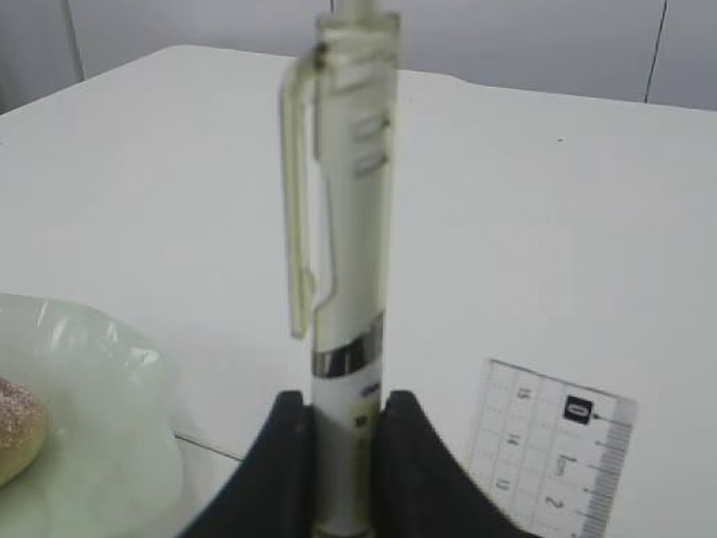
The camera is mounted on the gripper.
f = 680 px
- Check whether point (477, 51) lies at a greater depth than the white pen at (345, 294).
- Yes
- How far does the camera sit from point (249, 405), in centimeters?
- Around 36 centimeters
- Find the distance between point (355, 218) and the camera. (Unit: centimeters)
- Around 9 centimeters
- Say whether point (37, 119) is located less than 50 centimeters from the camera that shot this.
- No
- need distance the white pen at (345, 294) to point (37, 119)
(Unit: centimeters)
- Around 72 centimeters
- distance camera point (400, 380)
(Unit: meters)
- Around 0.37 meters
